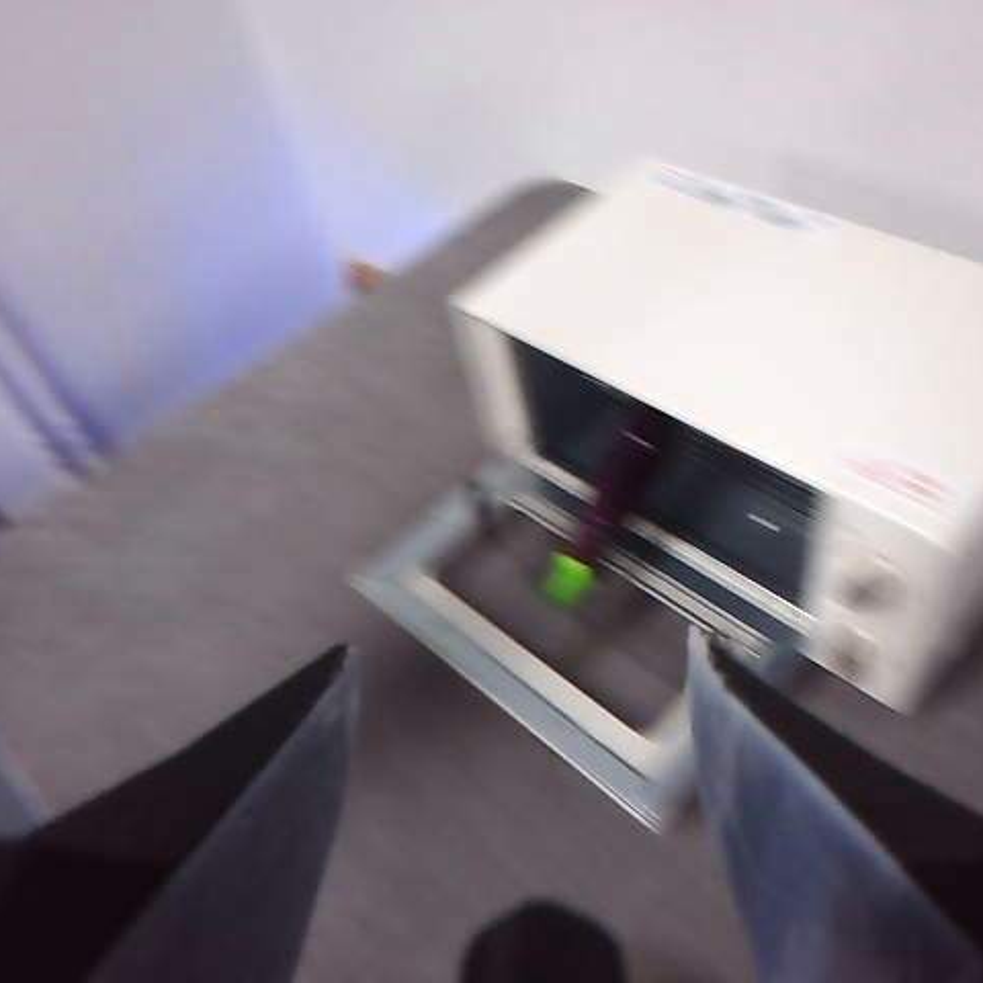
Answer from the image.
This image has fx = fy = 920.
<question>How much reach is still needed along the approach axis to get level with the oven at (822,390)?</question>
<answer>38.3 cm</answer>
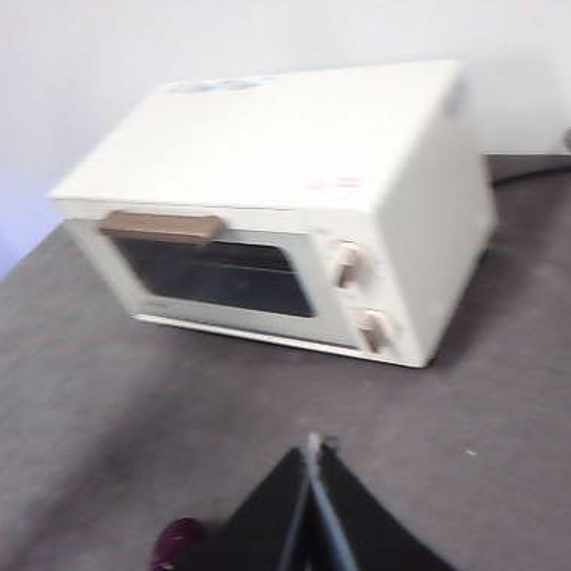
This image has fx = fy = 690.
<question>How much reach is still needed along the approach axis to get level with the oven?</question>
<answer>41.3 cm</answer>
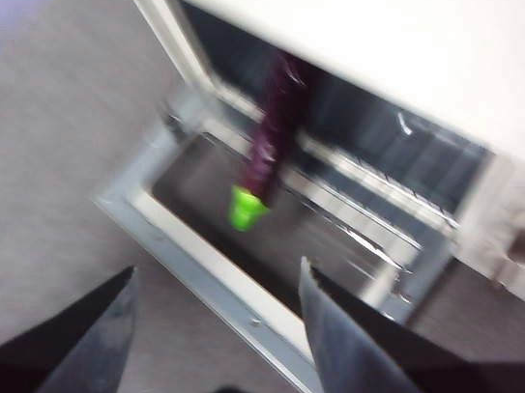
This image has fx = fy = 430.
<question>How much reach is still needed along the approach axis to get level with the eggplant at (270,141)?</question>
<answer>21.8 cm</answer>
